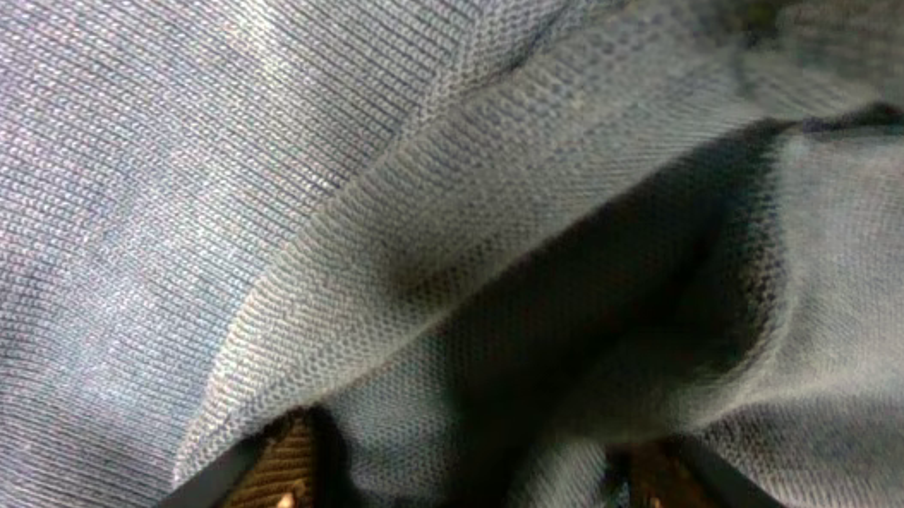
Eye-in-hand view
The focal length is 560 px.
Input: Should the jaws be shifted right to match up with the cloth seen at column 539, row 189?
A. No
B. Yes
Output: B
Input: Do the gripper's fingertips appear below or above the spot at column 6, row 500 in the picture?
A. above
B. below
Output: A
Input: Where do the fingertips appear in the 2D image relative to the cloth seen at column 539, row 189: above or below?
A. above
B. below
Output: B
